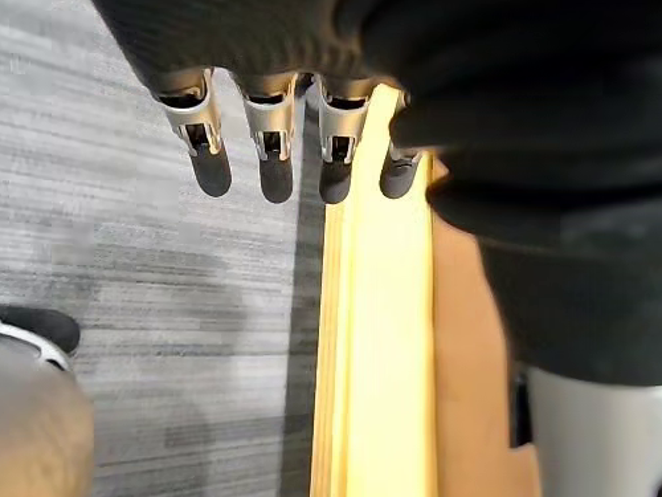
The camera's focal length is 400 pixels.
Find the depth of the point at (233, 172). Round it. 62 cm
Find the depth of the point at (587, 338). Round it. 5 cm
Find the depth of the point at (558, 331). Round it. 6 cm
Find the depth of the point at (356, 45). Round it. 7 cm
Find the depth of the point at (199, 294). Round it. 57 cm
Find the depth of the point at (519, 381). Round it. 7 cm
